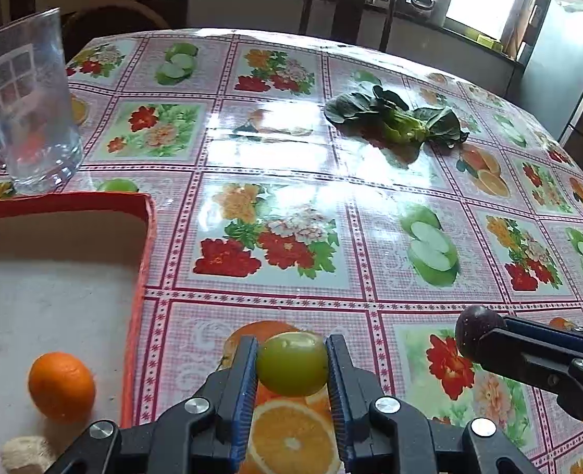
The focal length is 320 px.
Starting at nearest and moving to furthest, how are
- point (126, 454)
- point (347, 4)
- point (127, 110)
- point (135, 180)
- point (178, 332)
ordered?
point (126, 454)
point (178, 332)
point (135, 180)
point (127, 110)
point (347, 4)

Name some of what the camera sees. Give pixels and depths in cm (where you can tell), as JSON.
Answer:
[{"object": "green fruit", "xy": [290, 364], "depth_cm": 10.5}, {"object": "tablecloth", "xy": [286, 171], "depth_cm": 26.7}, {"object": "red tray", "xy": [46, 203], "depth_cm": 17.4}, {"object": "clear jug", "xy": [26, 102]}]

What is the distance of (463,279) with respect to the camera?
21.7 cm

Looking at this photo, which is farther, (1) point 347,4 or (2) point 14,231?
(1) point 347,4

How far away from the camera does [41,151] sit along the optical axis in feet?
0.67

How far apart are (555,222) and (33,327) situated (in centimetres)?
50.8

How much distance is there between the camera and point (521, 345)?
0.328ft

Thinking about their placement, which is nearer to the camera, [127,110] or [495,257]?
[495,257]

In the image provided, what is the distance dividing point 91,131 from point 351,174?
0.27 meters

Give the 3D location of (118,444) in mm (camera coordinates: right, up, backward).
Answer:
(-44, -51, -59)

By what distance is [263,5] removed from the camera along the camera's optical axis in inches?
46.32

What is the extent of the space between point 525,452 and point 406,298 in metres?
0.14

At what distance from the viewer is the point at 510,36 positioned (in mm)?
1223

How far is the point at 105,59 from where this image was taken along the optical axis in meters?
0.31

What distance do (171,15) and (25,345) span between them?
159.4cm

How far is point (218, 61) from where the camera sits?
0.35 meters

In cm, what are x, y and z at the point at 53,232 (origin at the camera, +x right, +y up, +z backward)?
(-16.4, 0.7, -17.8)

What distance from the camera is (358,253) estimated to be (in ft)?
0.72
